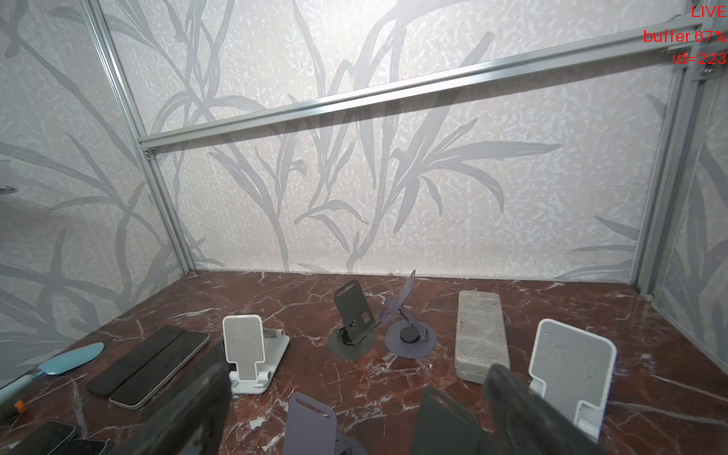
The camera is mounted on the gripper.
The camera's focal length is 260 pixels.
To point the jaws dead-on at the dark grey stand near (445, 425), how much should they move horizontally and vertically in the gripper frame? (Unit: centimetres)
right by 8.4 centimeters and down by 17.5 centimeters
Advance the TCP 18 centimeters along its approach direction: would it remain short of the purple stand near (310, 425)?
no
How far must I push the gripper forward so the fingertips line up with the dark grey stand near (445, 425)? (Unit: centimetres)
7.7 centimeters
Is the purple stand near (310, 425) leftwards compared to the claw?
yes
